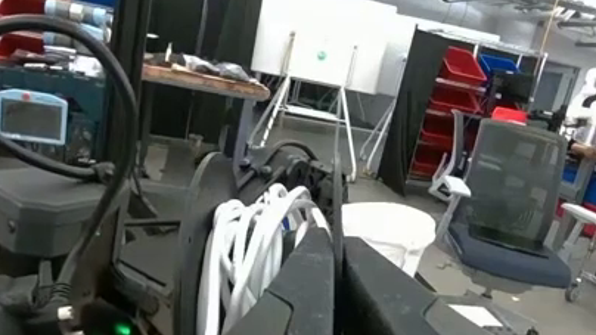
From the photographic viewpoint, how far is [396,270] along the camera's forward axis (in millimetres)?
83

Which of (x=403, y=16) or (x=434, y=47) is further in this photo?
(x=403, y=16)

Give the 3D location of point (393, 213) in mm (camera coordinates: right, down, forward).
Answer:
(402, 194, 2022)

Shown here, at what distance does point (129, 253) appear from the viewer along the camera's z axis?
29.4cm

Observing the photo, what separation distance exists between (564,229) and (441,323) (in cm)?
285.1

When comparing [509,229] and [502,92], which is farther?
[502,92]

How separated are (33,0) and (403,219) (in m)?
3.39

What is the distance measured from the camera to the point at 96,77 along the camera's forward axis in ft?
7.20

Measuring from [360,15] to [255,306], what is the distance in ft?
16.84

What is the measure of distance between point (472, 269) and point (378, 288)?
2251 millimetres

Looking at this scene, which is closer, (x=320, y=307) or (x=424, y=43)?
(x=320, y=307)

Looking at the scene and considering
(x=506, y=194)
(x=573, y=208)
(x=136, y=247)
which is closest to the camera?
(x=136, y=247)

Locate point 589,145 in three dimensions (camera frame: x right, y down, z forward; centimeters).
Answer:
(197.0, -14.8, 323.4)

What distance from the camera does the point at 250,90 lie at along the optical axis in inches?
93.00

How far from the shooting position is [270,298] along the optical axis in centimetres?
7.1

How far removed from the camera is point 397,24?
511.7cm

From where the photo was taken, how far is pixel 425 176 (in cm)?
477.0

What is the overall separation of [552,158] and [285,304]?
2793 mm

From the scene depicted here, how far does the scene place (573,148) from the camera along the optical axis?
3186 mm

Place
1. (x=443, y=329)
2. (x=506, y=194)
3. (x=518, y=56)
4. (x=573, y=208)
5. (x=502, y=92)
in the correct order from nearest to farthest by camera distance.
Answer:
(x=443, y=329) → (x=573, y=208) → (x=506, y=194) → (x=502, y=92) → (x=518, y=56)

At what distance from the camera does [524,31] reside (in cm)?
559.7

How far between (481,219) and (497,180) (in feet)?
0.74

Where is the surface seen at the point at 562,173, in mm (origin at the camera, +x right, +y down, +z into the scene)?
(1385, 32, 2501)
